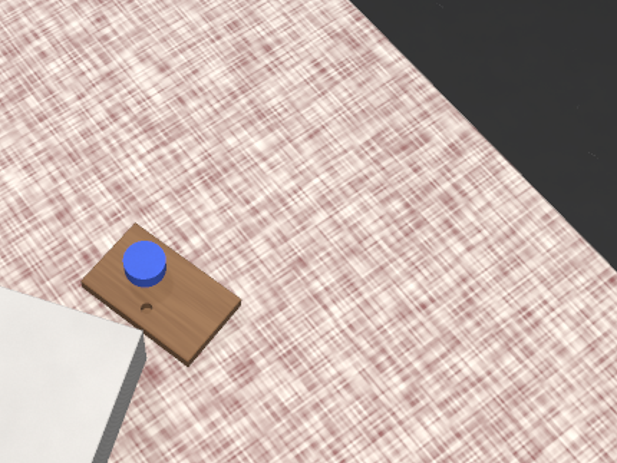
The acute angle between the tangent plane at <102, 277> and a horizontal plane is 0 deg.
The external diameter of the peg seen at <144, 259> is 21 mm.
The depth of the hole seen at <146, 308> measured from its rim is 6 mm.
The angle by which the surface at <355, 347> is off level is 0 deg.
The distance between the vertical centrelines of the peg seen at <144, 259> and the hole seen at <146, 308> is 21 mm.
